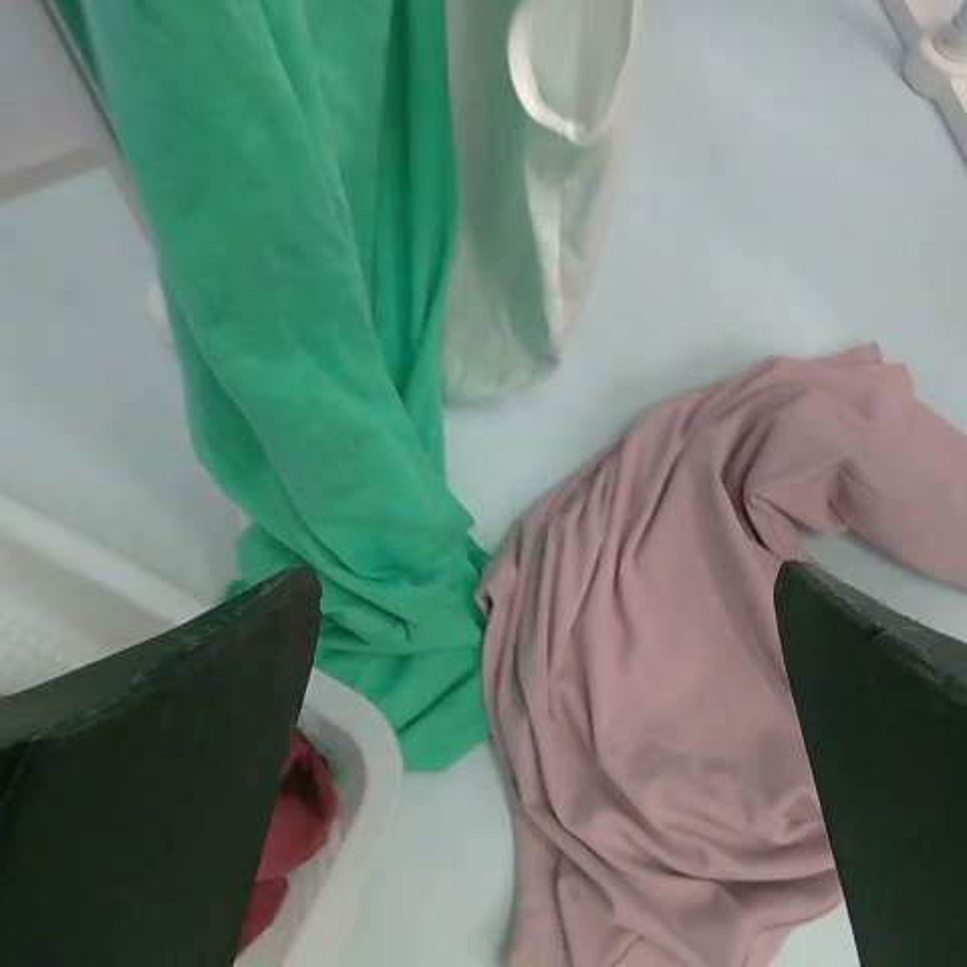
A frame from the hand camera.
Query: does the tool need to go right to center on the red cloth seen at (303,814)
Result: no
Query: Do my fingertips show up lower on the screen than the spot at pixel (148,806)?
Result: no
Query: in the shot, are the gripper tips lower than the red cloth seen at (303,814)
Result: no
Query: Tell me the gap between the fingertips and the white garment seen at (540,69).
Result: 225 mm
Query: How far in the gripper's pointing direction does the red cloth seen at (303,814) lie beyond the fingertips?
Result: 24 mm
